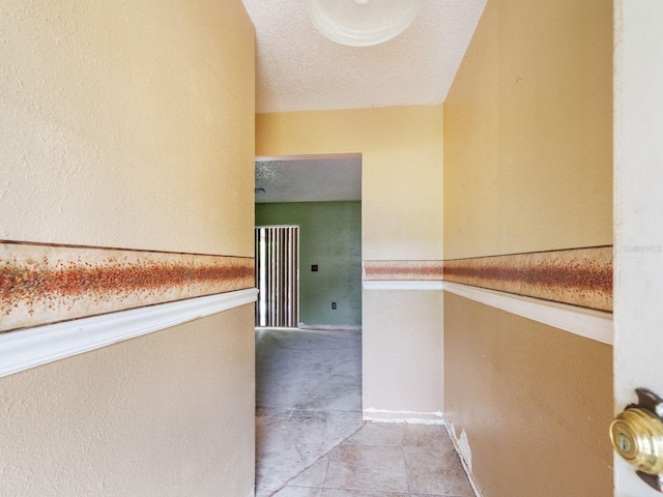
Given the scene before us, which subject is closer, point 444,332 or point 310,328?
point 444,332

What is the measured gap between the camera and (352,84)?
2.01m

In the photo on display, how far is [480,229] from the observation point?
4.87ft

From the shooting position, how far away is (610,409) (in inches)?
25.1

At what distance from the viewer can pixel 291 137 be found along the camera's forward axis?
7.77 ft

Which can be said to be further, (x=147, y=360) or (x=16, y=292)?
(x=147, y=360)

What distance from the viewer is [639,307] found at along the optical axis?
35 centimetres

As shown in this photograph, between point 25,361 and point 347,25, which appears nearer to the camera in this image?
point 25,361

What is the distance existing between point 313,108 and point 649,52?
222 centimetres

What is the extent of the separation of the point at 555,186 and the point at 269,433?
7.24 feet

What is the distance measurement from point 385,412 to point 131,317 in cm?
211

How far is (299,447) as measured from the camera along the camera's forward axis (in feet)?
6.33

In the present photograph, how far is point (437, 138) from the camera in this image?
225cm

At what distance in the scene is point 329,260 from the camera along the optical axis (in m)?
5.62

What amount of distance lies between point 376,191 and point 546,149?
148 centimetres

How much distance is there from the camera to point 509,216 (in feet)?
3.76

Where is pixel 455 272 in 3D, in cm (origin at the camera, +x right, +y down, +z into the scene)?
(80, 16, 193)

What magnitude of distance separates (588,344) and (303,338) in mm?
4566

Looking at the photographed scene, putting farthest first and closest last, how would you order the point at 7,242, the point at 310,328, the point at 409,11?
the point at 310,328 → the point at 409,11 → the point at 7,242

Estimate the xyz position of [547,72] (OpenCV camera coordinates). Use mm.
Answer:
(634, -515, 880)

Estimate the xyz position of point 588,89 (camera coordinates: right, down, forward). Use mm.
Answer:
(605, -373, 704)

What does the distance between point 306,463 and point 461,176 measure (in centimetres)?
194

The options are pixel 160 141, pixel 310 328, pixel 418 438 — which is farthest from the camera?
pixel 310 328
